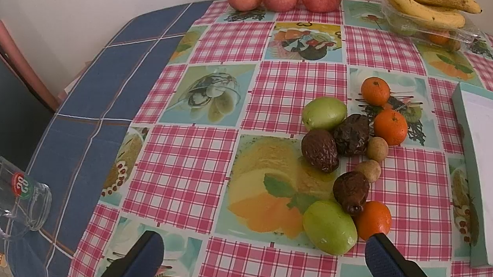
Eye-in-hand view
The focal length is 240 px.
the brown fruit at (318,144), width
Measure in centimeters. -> approx. 3 cm
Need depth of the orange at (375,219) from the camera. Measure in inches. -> approx. 7 in
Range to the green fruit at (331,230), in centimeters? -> approx. 18 cm
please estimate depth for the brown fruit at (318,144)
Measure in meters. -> approx. 0.22 m
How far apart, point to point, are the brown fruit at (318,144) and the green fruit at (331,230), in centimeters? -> approx. 8 cm
